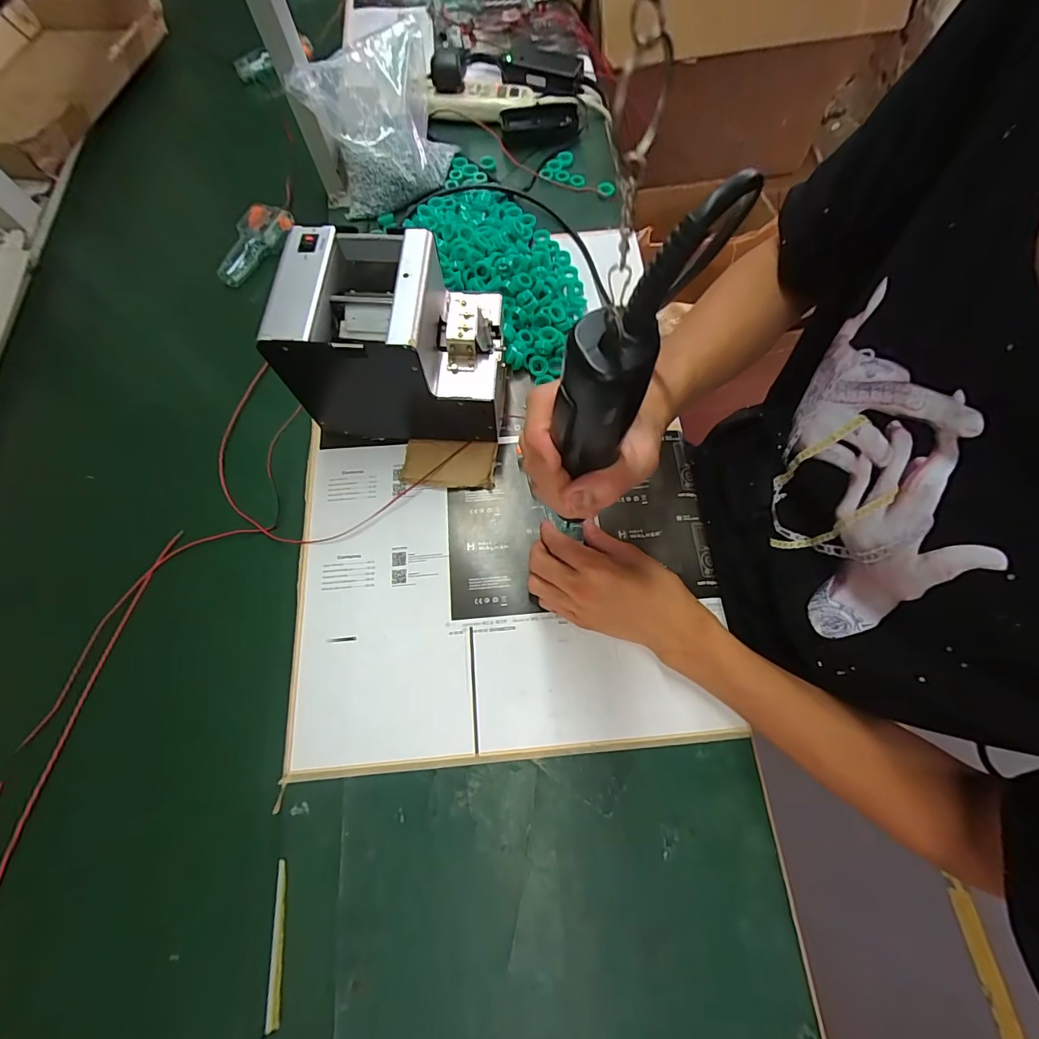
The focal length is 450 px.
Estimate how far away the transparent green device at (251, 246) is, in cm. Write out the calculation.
Endpoints: (276, 206), (231, 288)
Real size: about 12.0 cm
Apparent size = sqrt((276 - 231)^2 + (288 - 206)^2) = 94 px
Depth = focal length * real size / apparent size = 450 * 12.0 / 94 = 57.4 cm
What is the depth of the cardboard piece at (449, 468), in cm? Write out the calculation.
Endpoints: (403, 465), (495, 467)
Real size: about 9.6 cm
Apparent size = sqrt((495 - 403)^2 + (467 - 465)^2) = 92 px
Depth = focal length * real size / apparent size = 450 * 9.6 / 92 = 47.0 cm
